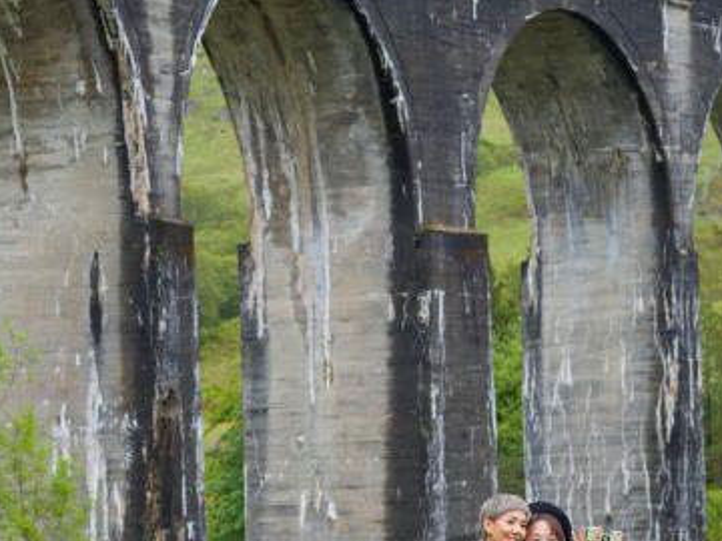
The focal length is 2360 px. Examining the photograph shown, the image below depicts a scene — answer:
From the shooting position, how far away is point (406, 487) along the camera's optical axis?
25.6 m

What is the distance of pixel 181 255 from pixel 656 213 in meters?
9.96

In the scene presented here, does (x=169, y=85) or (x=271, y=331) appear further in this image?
(x=271, y=331)

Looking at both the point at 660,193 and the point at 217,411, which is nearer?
the point at 660,193

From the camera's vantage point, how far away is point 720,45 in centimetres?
3154

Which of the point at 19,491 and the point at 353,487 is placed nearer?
the point at 19,491

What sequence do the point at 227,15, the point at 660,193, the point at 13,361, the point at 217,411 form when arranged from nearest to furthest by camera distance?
the point at 13,361
the point at 227,15
the point at 660,193
the point at 217,411

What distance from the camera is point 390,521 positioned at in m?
25.5

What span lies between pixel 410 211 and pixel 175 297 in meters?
4.52

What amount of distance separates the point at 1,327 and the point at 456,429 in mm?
5938

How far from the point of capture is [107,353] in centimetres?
2187

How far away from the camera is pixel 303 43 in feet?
84.2

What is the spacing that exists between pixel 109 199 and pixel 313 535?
5.57 m

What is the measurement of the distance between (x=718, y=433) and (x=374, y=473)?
21.1 meters

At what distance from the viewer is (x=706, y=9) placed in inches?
1233

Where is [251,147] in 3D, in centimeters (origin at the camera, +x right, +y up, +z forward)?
(-121, 136, 2609)

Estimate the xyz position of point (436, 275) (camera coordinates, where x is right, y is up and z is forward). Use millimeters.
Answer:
(827, -56, 25986)

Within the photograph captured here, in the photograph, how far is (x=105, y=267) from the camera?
21.9 m

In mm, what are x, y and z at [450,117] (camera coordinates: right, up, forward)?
(1002, 1722, 26611)

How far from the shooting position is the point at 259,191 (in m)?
26.2

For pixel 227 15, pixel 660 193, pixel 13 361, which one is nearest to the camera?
pixel 13 361

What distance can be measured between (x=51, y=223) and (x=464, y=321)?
5.97 metres

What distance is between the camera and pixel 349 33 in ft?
83.5
